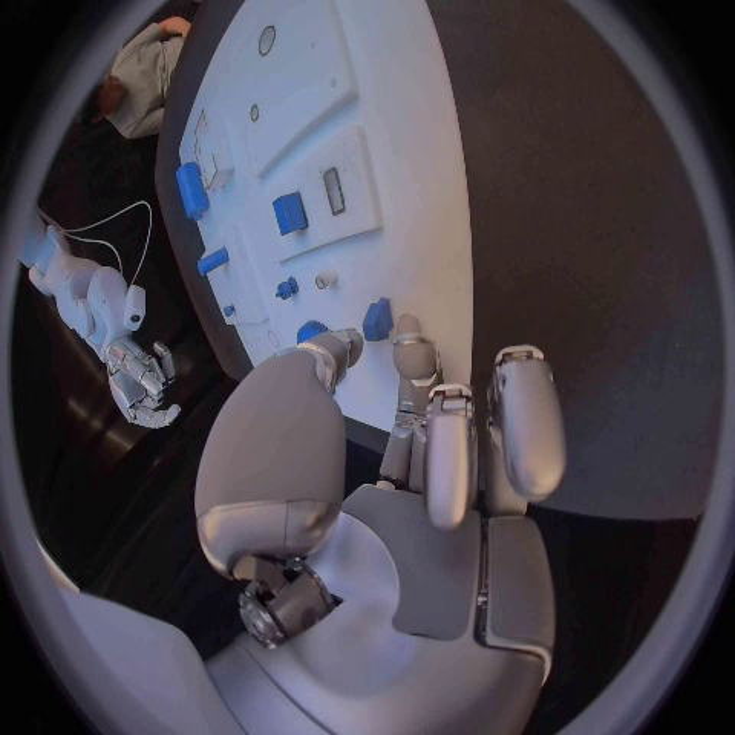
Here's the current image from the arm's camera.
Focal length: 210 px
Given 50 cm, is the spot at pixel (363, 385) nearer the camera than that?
Yes.
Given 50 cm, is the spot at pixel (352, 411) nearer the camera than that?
Yes.
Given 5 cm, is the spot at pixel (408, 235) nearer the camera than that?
No.
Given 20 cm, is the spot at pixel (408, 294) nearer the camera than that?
Yes.
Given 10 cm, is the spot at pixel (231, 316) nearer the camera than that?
No.
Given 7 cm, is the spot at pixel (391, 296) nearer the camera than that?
No.
